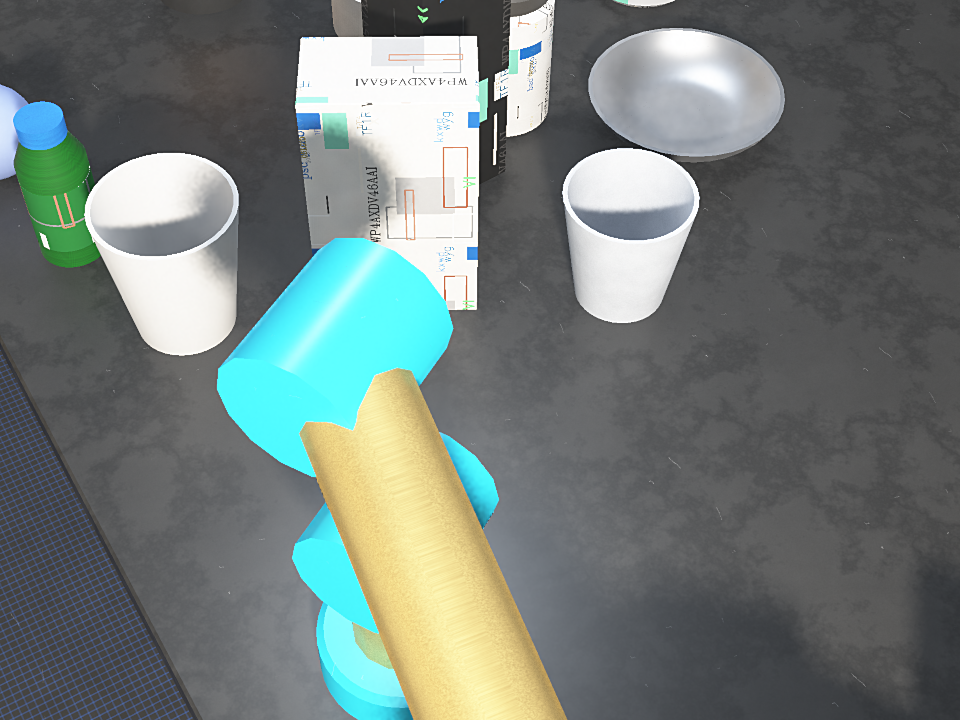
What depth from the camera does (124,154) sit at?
1.03m

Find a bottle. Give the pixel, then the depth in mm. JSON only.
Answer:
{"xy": [54, 184], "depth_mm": 901}

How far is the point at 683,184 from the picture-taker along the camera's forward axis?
900mm

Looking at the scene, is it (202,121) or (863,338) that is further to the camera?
(202,121)

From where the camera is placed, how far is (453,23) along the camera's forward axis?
0.89 meters

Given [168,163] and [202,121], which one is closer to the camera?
[168,163]

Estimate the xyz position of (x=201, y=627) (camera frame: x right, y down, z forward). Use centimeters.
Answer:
(-15.2, 14.6, 79.0)

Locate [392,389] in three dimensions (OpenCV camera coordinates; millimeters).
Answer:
(-35, 12, 572)

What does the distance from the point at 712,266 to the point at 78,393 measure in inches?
16.45

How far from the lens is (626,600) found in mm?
804

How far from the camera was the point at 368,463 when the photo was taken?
55.6 centimetres

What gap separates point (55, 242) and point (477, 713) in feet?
1.79

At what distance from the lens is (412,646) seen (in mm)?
532

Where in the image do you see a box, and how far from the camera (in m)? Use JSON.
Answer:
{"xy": [395, 150], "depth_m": 0.829}

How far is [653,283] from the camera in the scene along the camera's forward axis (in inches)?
35.47

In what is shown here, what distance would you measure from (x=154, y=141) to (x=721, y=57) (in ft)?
1.38

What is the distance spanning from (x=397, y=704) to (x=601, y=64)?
52.3cm

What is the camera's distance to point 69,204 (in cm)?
91.7

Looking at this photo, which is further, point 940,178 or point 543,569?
point 940,178
